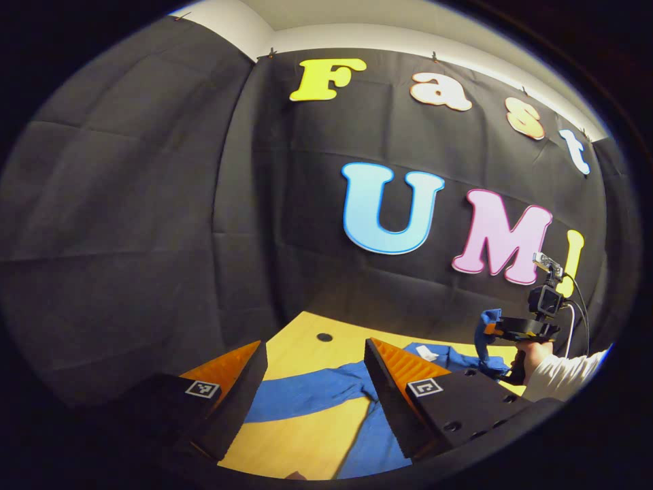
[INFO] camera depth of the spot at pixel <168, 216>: 57.6 centimetres
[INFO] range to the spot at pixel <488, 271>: 60.6 centimetres
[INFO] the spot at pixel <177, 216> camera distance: 60.9 centimetres
